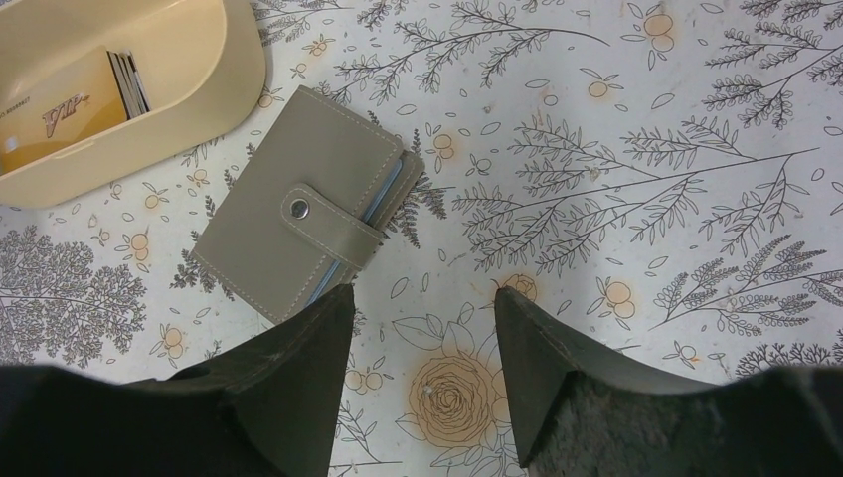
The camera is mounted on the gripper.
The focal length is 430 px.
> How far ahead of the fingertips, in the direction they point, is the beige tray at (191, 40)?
17.2 centimetres
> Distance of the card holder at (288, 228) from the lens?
20.4 centimetres
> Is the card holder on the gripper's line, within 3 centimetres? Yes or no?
No
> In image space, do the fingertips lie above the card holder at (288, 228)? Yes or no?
No
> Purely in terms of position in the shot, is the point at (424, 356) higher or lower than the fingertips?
Lower
